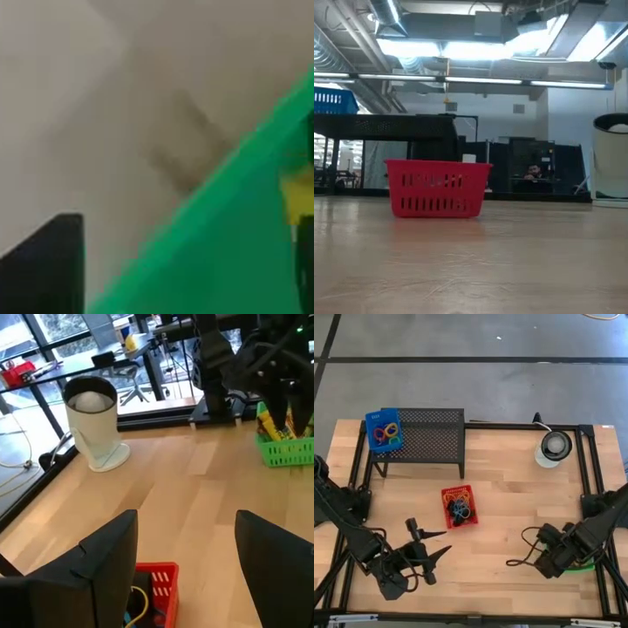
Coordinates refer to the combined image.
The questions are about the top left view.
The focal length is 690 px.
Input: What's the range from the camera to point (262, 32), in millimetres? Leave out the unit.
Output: 171
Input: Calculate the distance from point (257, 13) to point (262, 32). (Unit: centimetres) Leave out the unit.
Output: 0.5
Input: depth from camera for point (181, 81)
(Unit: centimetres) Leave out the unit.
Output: 17.6
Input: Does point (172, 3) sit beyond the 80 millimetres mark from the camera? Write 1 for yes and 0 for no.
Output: 1
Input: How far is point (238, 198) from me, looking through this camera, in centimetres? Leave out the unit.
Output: 18.3
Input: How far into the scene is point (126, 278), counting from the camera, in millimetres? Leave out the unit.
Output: 130
